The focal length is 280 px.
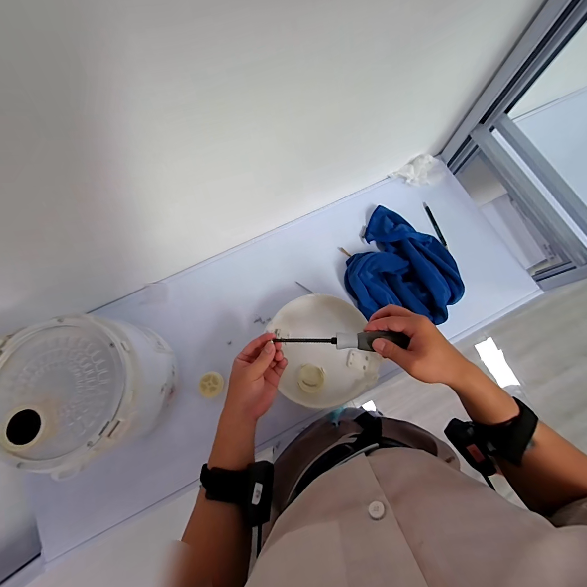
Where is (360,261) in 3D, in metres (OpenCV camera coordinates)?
(0.139, -0.066, 0.582)

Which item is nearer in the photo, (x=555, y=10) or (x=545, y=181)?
(x=555, y=10)

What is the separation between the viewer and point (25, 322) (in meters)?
0.491

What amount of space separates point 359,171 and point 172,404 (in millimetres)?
688

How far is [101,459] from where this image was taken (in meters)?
0.510

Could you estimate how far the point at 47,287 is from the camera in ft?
1.589

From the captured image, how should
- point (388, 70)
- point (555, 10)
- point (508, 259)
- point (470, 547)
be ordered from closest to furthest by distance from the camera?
point (470, 547), point (555, 10), point (388, 70), point (508, 259)

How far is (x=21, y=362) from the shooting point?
38.4 centimetres

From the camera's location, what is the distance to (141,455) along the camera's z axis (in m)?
0.532

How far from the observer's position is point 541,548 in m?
0.198

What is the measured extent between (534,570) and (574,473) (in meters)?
0.215

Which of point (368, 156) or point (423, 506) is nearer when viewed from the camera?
point (423, 506)

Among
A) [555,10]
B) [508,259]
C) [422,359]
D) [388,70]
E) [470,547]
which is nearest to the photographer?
[470,547]

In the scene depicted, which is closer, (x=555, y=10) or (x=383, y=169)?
(x=555, y=10)

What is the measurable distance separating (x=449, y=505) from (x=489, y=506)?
0.107 feet

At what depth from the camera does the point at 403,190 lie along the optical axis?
2.279 ft

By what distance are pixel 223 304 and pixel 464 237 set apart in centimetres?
63.6

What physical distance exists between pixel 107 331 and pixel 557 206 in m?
0.848

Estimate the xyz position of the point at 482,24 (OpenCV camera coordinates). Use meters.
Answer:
(0.305, -0.435, 0.456)

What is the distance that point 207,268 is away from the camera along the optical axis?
593mm

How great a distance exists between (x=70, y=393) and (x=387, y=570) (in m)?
0.410

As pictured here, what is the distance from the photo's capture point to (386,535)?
245mm

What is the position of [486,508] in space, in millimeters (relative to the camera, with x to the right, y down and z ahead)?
(168, 187, 245)
